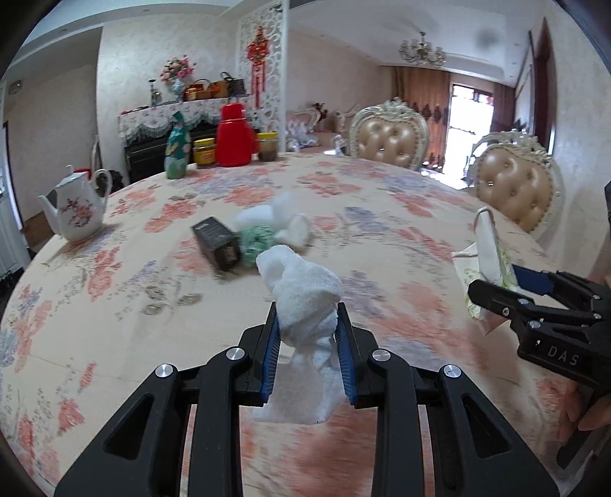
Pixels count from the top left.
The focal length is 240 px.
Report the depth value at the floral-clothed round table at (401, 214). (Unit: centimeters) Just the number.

45

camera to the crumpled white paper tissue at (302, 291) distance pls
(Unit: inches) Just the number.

4

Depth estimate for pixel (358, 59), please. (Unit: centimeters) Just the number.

361

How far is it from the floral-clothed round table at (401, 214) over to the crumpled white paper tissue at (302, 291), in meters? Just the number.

0.42

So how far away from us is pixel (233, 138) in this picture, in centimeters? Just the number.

74

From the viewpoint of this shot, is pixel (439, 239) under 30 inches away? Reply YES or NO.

YES

